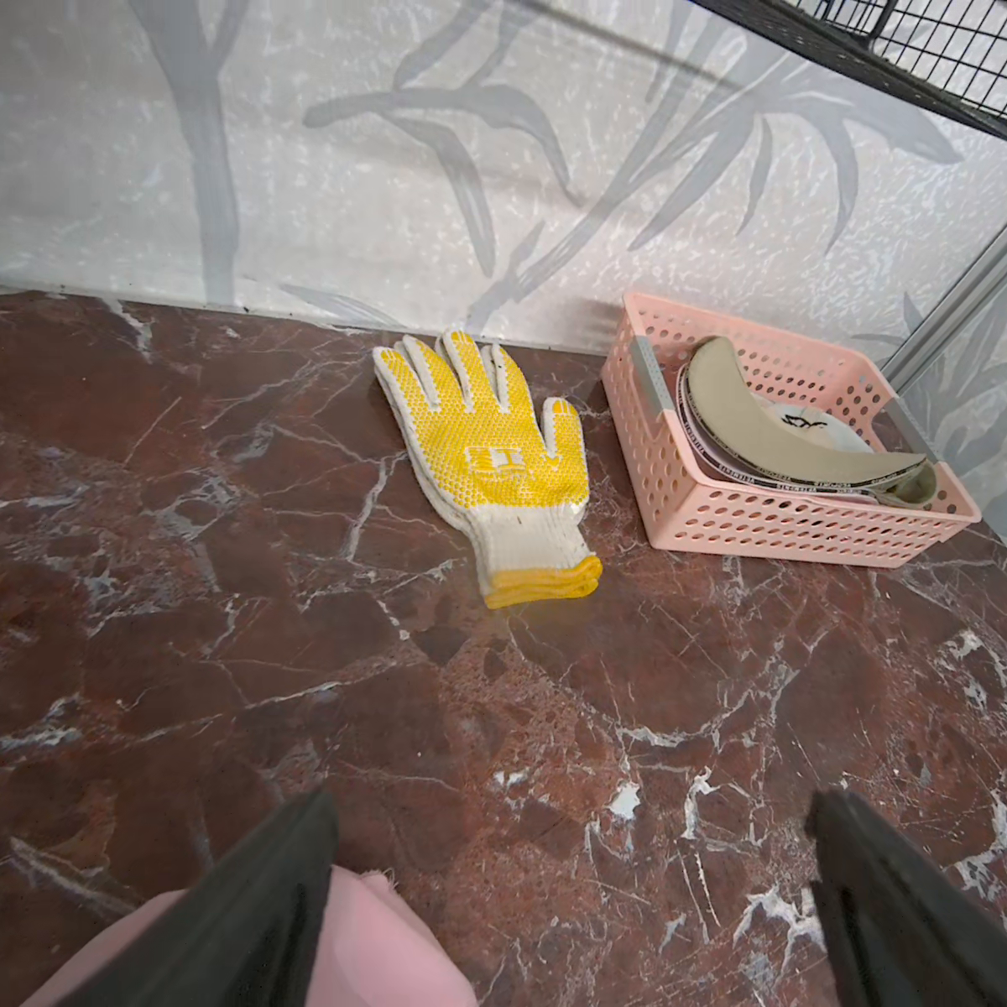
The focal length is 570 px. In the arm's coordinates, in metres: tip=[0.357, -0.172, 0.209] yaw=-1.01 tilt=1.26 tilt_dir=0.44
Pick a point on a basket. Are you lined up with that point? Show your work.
Basket: pixel (700, 515)
Spot straight below the gripper: (418, 957)
Error right in the image ≈ 0.151 m
Error up in the image ≈ 0.238 m
Image right, in the arm's axes = (cos(yaw), sin(yaw)) = (cos(-1.01), sin(-1.01)) = (0.532, -0.847)
Image up, in the arm's axes = (-sin(yaw), cos(yaw)) = (0.847, 0.532)
Move = error right * image right + error up * image up = 0.151 * (0.532, -0.847) + 0.238 * (0.847, 0.532) = (0.282, -0.001) m
New position = tip + move = (0.357, -0.172) + (0.282, -0.001) = (0.639, -0.173) m
Length of the move = sqrt(0.282^2 + (-0.001)^2) = 0.282 m
Lined up (within 0.02 m)? 0.282 >= 0.02, so no
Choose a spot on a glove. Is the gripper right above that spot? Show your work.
Glove: pixel (503, 480)
Spot straight below the gripper: (418, 957)
Error right in the image ≈ 0.017 m
Error up in the image ≈ 0.256 m
Image right, in the arm's axes = (cos(yaw), sin(yaw)) = (cos(-1.01), sin(-1.01)) = (0.532, -0.847)
Image up, in the arm's axes = (-sin(yaw), cos(yaw)) = (0.847, 0.532)
Move = error right * image right + error up * image up = 0.017 * (0.532, -0.847) + 0.256 * (0.847, 0.532) = (0.226, 0.122) m
New position = tip + move = (0.357, -0.172) + (0.226, 0.122) = (0.583, -0.050) m
Length of the move = sqrt(0.226^2 + 0.122^2) = 0.257 m
Lined up (within 0.02 m)? 0.257 >= 0.02, so no
